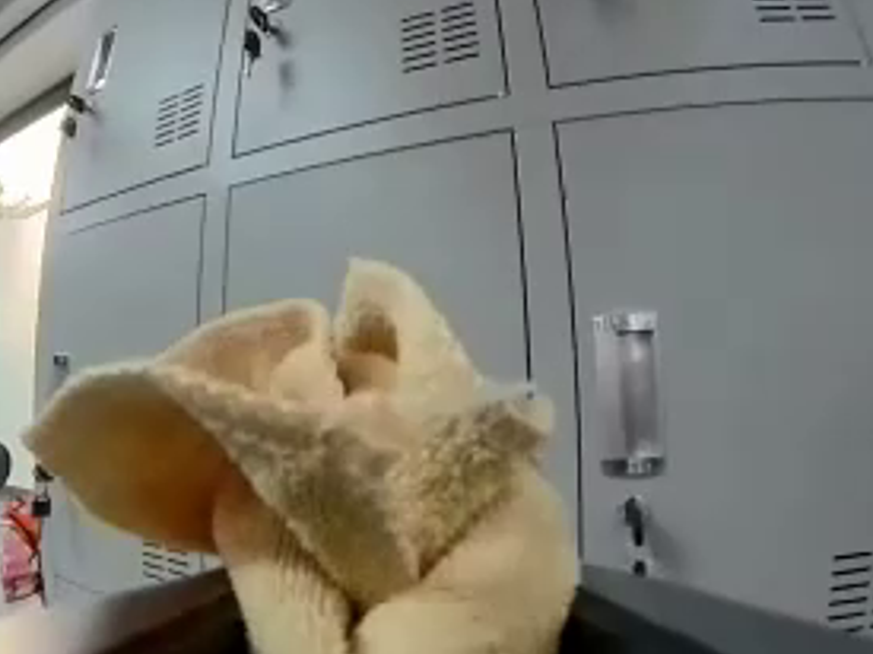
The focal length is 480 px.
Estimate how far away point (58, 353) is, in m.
0.484
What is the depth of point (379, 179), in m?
0.374
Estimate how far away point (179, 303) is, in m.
0.427
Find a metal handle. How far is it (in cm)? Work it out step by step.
Location: (623, 334)
Edge pixels: (622, 311), (632, 473)
Apparent size = sqrt((632 - 622)**2 + (473 - 311)**2) = 162 px
True size ~ 10.6 cm
Depth = focal length * true size / apparent size = 480 * 10.6 / 162 = 31.4 cm
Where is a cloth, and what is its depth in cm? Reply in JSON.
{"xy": [376, 509], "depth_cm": 6.5}
